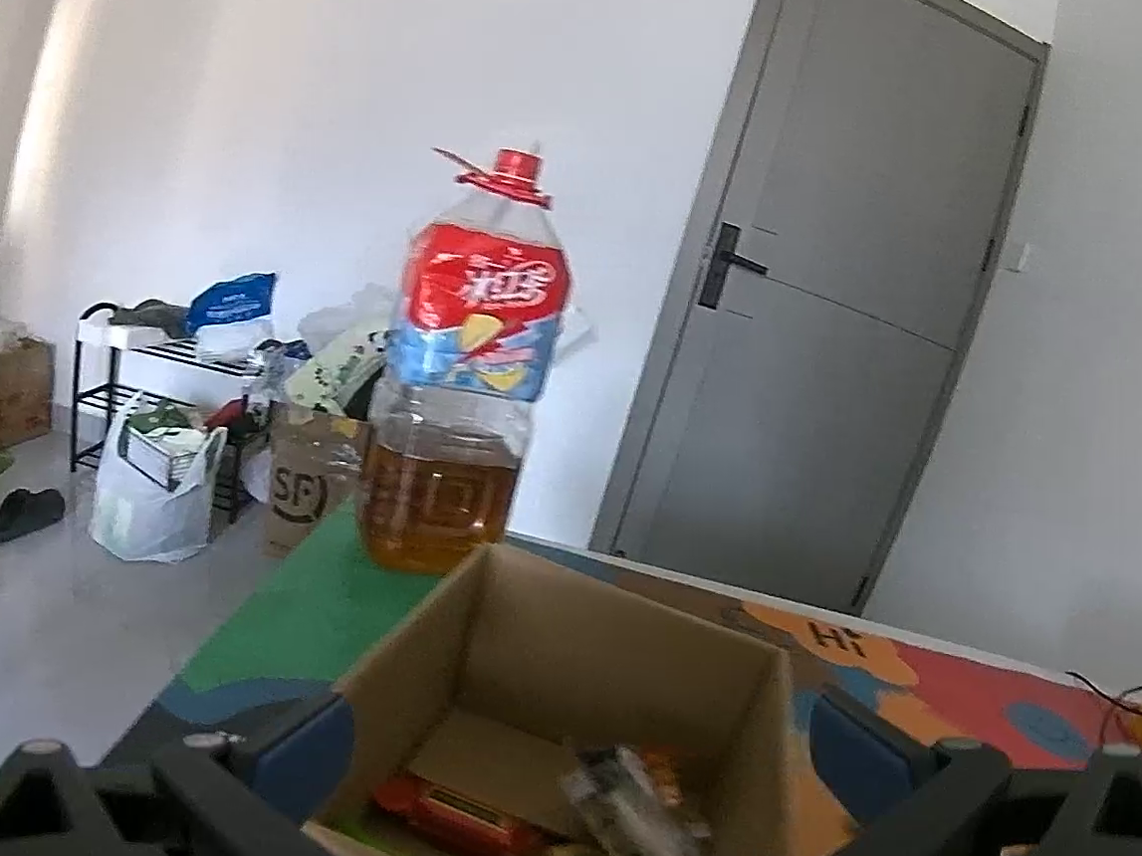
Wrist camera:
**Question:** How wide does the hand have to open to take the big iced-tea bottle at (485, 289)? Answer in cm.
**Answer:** Probably around 10.3 cm.

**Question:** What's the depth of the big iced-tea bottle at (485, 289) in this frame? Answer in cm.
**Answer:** Roughly 43.8 cm.

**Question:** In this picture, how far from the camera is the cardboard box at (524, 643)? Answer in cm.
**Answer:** Depth: 35.6 cm.

